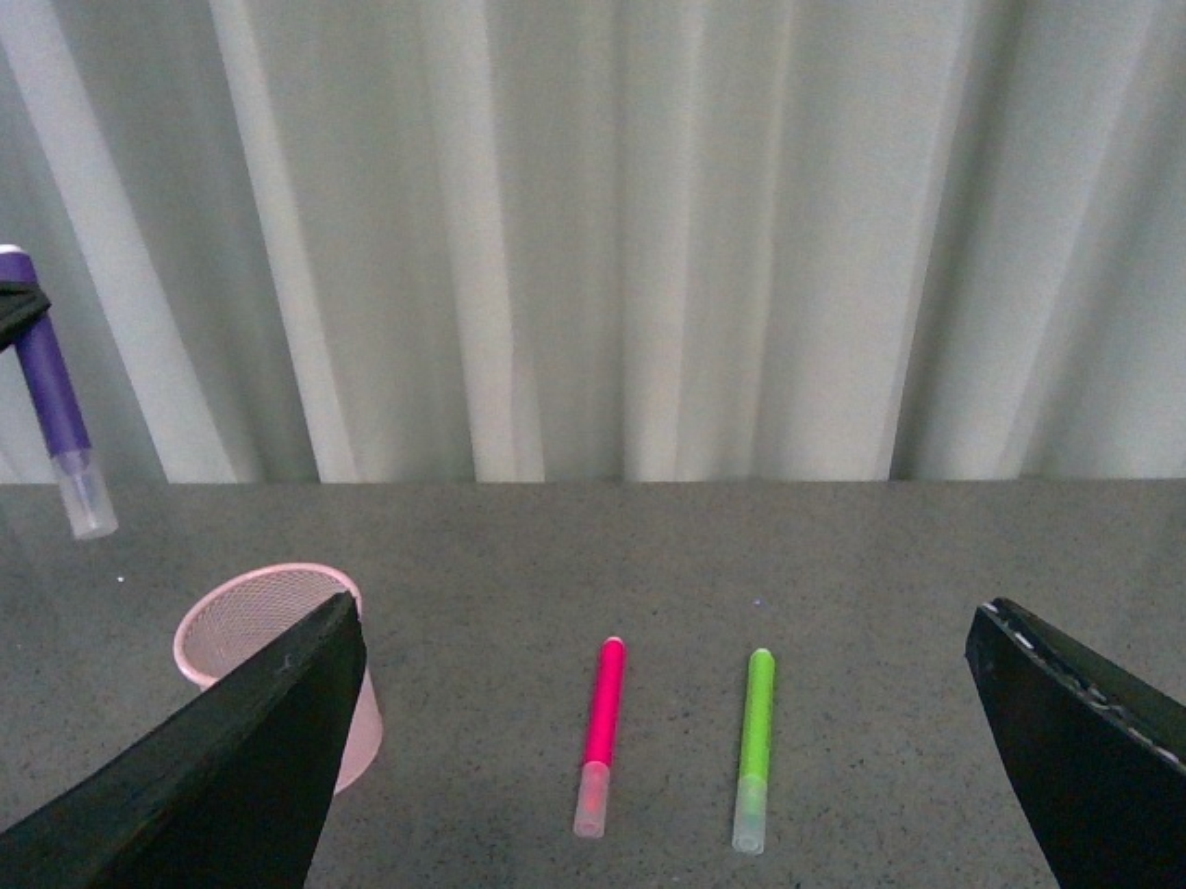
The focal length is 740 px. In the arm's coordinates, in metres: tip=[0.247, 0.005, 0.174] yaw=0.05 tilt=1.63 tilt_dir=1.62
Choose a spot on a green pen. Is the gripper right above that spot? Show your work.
Green pen: at (760, 689)
Where the gripper would land: below the picture
Offset right in the picture ~ 0.085 m
Offset up in the picture ~ 0.251 m
Picture right, in the arm's axes = (cos(yaw), sin(yaw)) = (cos(0.05), sin(0.05)) = (0.999, 0.050)
Picture up, in the arm's axes = (-sin(yaw), cos(yaw)) = (-0.050, 0.999)
Move = offset right * picture right + offset up * picture up = 0.085 * (0.999, 0.050) + 0.251 * (-0.050, 0.999) = (0.072, 0.255) m
Target = tip + move = (0.247, 0.005) + (0.072, 0.255) = (0.319, 0.260) m
Length of the move = sqrt(0.072**2 + 0.255**2) = 0.265 m
Lined up (within 0.02 m)? 0.265 >= 0.02, so no
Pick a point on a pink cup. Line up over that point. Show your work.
Pink cup: at (236, 619)
Where the gripper would land: below the picture
Offset right in the picture ~ -0.208 m
Offset up in the picture ~ 0.234 m
Picture right, in the arm's axes = (cos(yaw), sin(yaw)) = (cos(0.05), sin(0.05)) = (0.999, 0.050)
Picture up, in the arm's axes = (-sin(yaw), cos(yaw)) = (-0.050, 0.999)
Move = offset right * picture right + offset up * picture up = -0.208 * (0.999, 0.050) + 0.234 * (-0.050, 0.999) = (-0.219, 0.223) m
Target = tip + move = (0.247, 0.005) + (-0.219, 0.223) = (0.028, 0.228) m
Length of the move = sqrt((-0.219)**2 + 0.223**2) = 0.313 m
Lined up before moving (within 0.02 m)? 0.313 >= 0.02, so no
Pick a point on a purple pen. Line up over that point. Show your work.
Purple pen: at (63, 408)
Where the gripper would land: below the picture
Offset right in the picture ~ -0.243 m
Offset up in the picture ~ 0.216 m
Picture right, in the arm's axes = (cos(yaw), sin(yaw)) = (cos(0.05), sin(0.05)) = (0.999, 0.050)
Picture up, in the arm's axes = (-sin(yaw), cos(yaw)) = (-0.050, 0.999)
Move = offset right * picture right + offset up * picture up = -0.243 * (0.999, 0.050) + 0.216 * (-0.050, 0.999) = (-0.254, 0.204) m
Target = tip + move = (0.247, 0.005) + (-0.254, 0.204) = (-0.007, 0.209) m
Length of the move = sqrt((-0.254)**2 + 0.204**2) = 0.326 m
Lined up before moving (within 0.02 m)? 0.326 >= 0.02, so no
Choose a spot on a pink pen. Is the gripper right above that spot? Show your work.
Pink pen: at (612, 665)
Where the gripper would land: below the picture
Offset right in the picture ~ -0.004 m
Offset up in the picture ~ 0.273 m
Picture right, in the arm's axes = (cos(yaw), sin(yaw)) = (cos(0.05), sin(0.05)) = (0.999, 0.050)
Picture up, in the arm's axes = (-sin(yaw), cos(yaw)) = (-0.050, 0.999)
Move = offset right * picture right + offset up * picture up = -0.004 * (0.999, 0.050) + 0.273 * (-0.050, 0.999) = (-0.018, 0.273) m
Target = tip + move = (0.247, 0.005) + (-0.018, 0.273) = (0.229, 0.278) m
Length of the move = sqrt((-0.018)**2 + 0.273**2) = 0.274 m
Lined up (within 0.02 m)? 0.274 >= 0.02, so no
